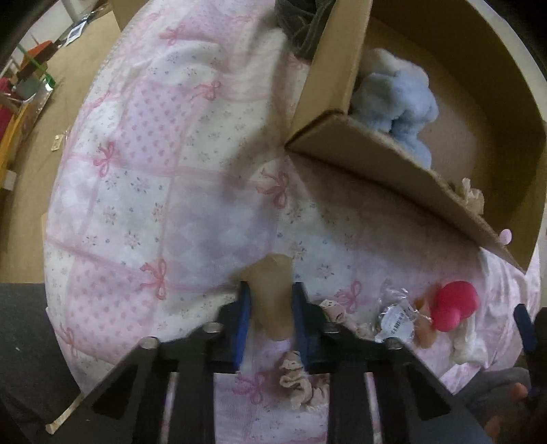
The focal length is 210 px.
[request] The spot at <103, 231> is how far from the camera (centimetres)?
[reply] ~10.3 cm
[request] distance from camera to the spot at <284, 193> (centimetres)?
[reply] ~12.6 cm
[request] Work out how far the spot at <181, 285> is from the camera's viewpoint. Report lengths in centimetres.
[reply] ~11.2 cm
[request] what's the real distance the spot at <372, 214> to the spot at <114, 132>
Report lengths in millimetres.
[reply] ~193 mm
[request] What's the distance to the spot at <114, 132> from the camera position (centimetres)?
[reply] ~10.4 cm
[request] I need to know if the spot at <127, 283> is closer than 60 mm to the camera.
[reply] No
